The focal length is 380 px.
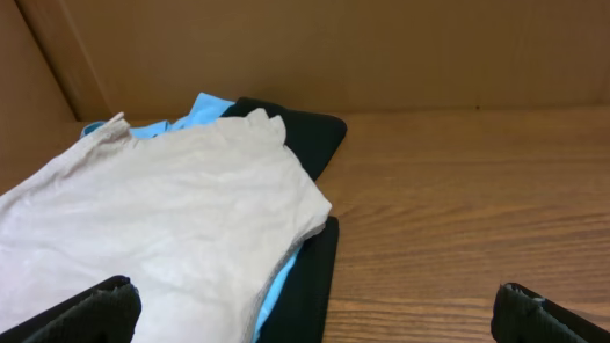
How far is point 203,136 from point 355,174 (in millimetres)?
206

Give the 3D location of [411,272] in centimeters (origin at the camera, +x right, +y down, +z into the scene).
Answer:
(8.9, 8.5, 31.5)

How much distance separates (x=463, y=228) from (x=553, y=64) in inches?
13.50

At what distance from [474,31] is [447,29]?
1.53 inches

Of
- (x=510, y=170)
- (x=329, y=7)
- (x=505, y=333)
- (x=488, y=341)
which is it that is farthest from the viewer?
(x=329, y=7)

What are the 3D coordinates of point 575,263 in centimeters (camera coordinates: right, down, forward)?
(22.5, 7.7, 30.5)

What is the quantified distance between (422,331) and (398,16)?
41.3 centimetres

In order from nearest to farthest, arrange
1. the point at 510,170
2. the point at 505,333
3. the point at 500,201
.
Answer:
the point at 505,333, the point at 500,201, the point at 510,170

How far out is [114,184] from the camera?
1.322 ft

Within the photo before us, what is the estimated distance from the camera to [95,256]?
0.304 meters

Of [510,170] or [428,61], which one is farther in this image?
[428,61]

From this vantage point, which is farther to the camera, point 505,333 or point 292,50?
point 292,50

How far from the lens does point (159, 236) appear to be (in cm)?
31.7

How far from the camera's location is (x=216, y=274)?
0.930 ft

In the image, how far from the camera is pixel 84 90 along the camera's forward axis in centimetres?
66.0

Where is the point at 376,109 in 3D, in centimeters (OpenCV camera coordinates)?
(11.6, -10.1, 60.7)

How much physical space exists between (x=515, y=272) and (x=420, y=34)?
1.162 feet

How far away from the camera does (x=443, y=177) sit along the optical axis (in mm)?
430

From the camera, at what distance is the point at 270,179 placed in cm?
39.0

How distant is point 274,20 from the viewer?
21.18 inches

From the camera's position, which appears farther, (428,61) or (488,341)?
(428,61)

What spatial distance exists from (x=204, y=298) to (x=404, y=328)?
14.3 cm

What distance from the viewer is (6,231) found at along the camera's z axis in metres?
0.339
